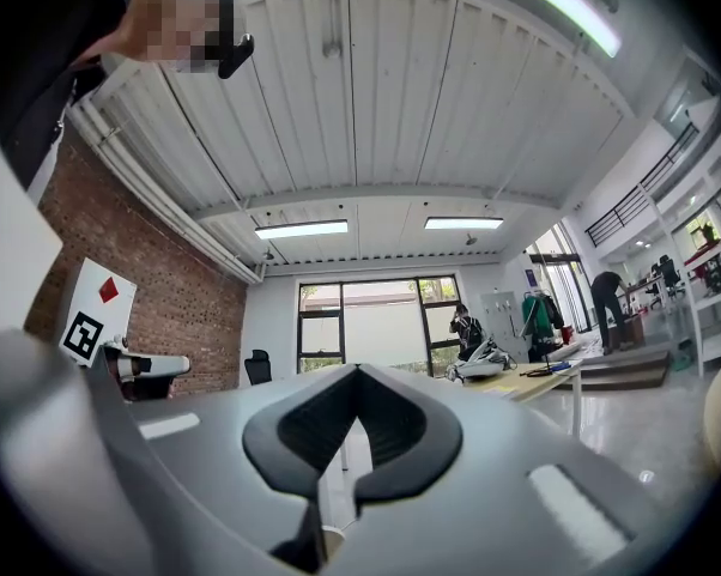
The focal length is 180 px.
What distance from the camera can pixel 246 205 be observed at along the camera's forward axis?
1.82 metres

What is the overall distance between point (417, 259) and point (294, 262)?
2530 millimetres

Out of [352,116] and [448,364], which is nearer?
[352,116]

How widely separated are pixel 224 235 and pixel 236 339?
1.90 m

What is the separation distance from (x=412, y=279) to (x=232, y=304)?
3662 mm

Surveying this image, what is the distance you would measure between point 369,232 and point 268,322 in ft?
8.34

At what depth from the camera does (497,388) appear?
87.7 cm

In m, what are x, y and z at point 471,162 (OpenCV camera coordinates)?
(1.237, -1.382, 1.546)

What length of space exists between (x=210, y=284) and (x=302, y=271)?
5.546ft

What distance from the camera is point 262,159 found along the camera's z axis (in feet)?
4.70

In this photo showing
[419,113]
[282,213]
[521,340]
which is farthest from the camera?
[521,340]

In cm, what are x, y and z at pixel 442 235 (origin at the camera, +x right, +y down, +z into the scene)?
(143.5, -90.9, 290.5)

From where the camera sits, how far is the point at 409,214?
2.40 metres

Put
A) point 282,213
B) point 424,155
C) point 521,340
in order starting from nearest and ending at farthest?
1. point 424,155
2. point 282,213
3. point 521,340

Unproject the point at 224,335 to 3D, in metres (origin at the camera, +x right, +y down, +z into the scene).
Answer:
(-2.349, 0.860, 2.674)

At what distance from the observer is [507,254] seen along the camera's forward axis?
3337mm

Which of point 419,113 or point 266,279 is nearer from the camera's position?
point 419,113

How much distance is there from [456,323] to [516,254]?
2311mm

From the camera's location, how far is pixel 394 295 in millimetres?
3751

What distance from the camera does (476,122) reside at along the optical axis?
1.11m

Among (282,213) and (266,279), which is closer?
(282,213)

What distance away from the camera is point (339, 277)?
12.036 ft

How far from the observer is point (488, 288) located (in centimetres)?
345.6
